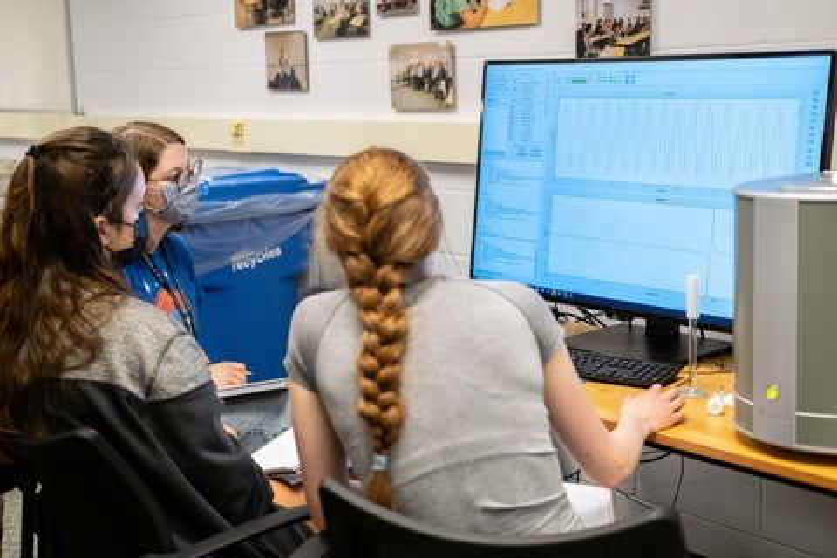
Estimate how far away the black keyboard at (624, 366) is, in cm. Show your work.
Endpoints: (571, 358), (677, 377)
Real size: about 19.7 cm
Size in the image = sqrt((677 - 571)^2 + (377 - 358)^2) = 108 px
Focal length: about 950 px
Depth = focal length * real size / size in the image = 950 * 19.7 / 108 = 173.3 cm
